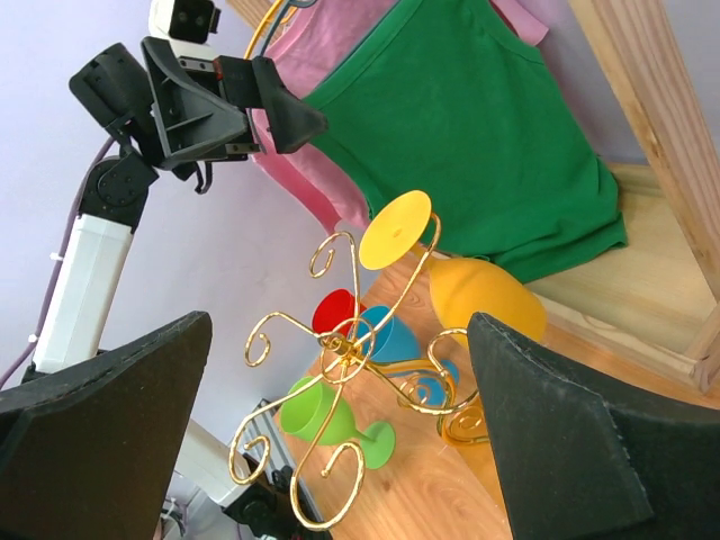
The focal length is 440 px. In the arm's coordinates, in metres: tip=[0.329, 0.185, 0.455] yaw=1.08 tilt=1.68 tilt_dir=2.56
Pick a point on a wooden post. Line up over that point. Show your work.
Wooden post: at (628, 33)
Where the gripper would land: below the image
Offset right in the image ≈ 0.163 m
Offset up in the image ≈ 0.200 m
Image right, in the arm's axes = (cos(yaw), sin(yaw)) = (cos(1.08), sin(1.08)) = (0.471, 0.882)
Image up, in the arm's axes = (-sin(yaw), cos(yaw)) = (-0.882, 0.471)
Move = offset right * image right + offset up * image up = 0.163 * (0.471, 0.882) + 0.200 * (-0.882, 0.471) = (-0.100, 0.238) m
Target = tip + move = (0.329, 0.185) + (-0.100, 0.238) = (0.229, 0.423) m
Distance to move = sqrt((-0.100)^2 + 0.238^2) = 0.258 m
Already lined up (within 0.02 m)? 0.258 >= 0.02, so no
